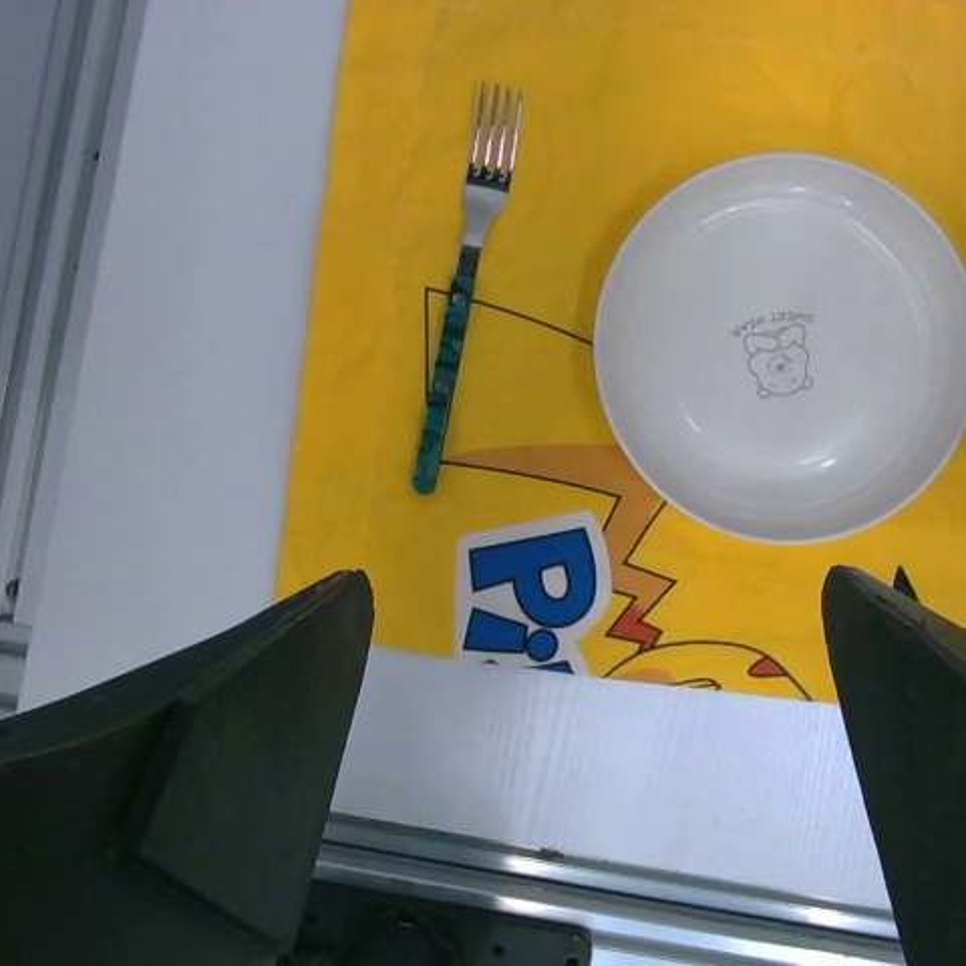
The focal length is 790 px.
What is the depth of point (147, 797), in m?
0.077
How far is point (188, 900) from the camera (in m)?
0.084
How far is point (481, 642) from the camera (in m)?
0.419
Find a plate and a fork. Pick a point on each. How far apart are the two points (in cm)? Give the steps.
Plate: at (787, 351), depth ≈ 41.9 cm
Fork: at (492, 159), depth ≈ 41.6 cm
Difference in the image plane ≈ 18.7 cm
Depth difference = 41.9 - 41.6 = 0.3 cm
Total distance = sqrt(difference in the image plane^2 + depth difference^2) = sqrt(18.7^2 + 0.3^2) = 18.7 cm
